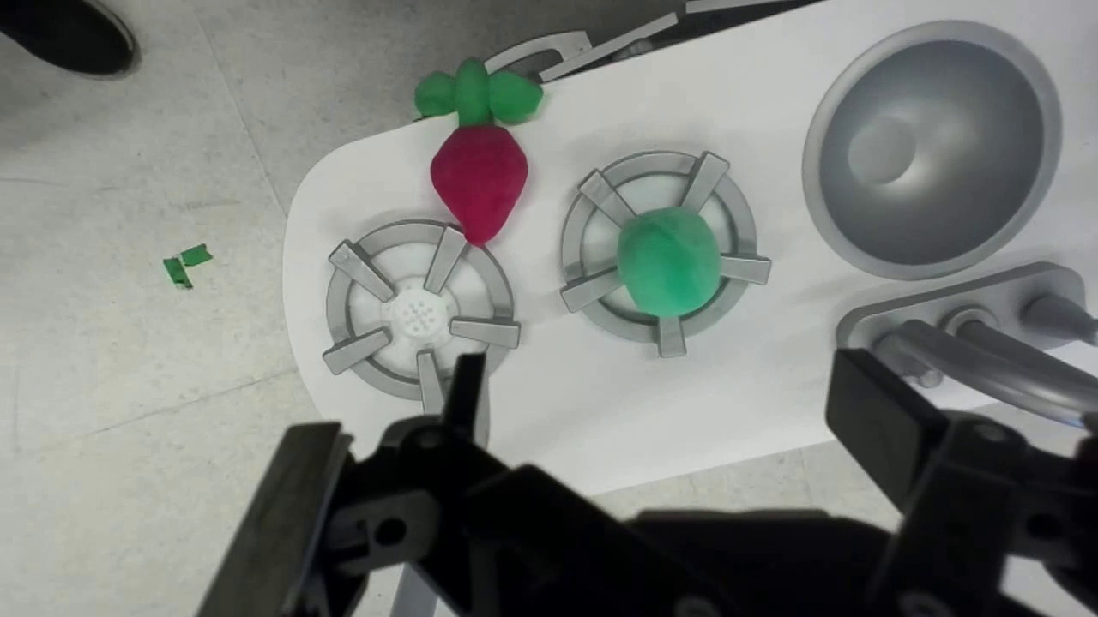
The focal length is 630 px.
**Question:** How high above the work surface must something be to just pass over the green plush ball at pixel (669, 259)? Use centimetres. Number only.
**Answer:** 8.5

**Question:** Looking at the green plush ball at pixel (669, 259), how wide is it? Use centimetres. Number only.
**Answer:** 5.8

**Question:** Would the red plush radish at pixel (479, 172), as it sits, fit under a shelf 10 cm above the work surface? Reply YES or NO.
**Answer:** YES

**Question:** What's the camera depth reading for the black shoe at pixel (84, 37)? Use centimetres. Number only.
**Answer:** 77.9

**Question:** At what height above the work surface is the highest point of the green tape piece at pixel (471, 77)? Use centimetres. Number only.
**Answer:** 1.6

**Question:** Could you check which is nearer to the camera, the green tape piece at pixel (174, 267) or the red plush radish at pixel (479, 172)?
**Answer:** red plush radish

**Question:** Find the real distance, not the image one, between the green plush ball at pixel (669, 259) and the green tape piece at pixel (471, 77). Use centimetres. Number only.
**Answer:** 17.0

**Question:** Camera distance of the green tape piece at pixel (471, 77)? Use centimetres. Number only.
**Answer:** 39.2

